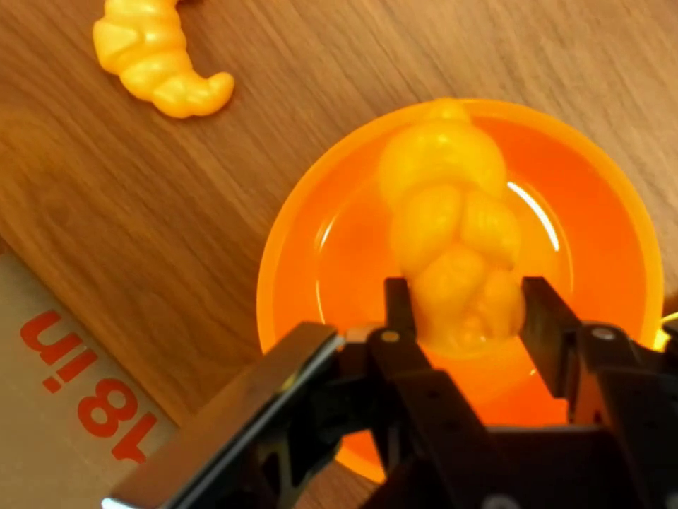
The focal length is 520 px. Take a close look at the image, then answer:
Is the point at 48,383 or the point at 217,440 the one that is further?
the point at 48,383

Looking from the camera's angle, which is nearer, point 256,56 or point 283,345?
point 283,345

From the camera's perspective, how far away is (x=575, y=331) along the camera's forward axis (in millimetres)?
127

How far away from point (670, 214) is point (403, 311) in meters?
0.173

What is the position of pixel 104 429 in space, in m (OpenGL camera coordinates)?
(-0.112, -0.084, -0.261)

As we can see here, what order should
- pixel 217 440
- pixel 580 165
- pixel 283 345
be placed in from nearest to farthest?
pixel 217 440 < pixel 283 345 < pixel 580 165

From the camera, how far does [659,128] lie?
23.0 cm

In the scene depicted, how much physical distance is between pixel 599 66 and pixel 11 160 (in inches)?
10.62

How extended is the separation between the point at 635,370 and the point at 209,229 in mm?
194

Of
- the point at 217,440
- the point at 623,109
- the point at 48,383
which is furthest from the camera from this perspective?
the point at 48,383

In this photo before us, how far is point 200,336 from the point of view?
258mm

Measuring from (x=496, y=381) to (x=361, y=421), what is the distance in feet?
0.498

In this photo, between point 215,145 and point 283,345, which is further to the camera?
point 215,145

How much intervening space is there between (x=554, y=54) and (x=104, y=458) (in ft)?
0.919

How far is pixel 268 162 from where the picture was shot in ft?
0.792

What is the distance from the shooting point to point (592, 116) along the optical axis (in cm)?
23.1

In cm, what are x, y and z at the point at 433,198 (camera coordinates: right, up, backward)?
(2.8, 1.6, -15.0)

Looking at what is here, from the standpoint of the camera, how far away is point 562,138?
194 millimetres

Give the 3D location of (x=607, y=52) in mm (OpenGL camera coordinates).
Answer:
(122, 92, -227)

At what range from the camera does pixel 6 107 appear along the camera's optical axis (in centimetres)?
24.4

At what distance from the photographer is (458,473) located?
7.3 cm

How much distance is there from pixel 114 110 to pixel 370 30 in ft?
0.392

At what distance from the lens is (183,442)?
0.095 metres
